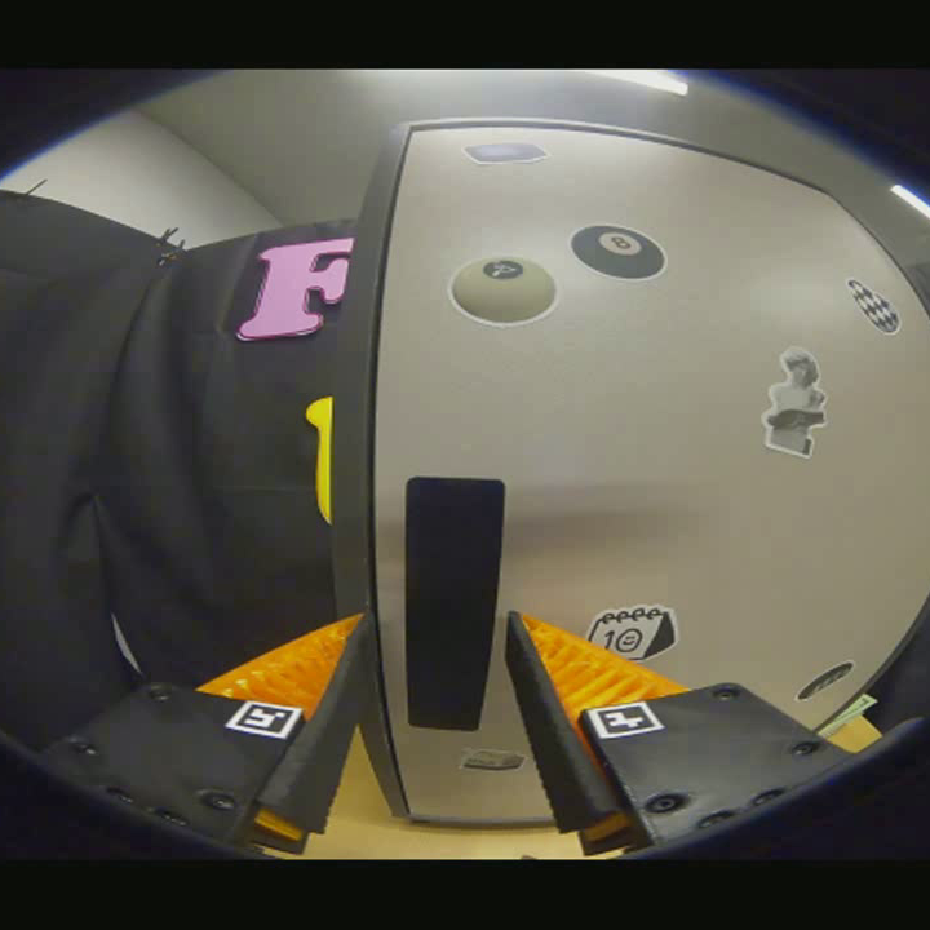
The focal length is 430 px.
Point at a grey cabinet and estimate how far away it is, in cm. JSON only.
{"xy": [672, 491], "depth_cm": 15.1}
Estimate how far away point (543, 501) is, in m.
0.160
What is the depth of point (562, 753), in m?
0.075
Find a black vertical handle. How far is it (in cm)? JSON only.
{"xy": [452, 599], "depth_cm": 17.2}
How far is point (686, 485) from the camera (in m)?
0.149
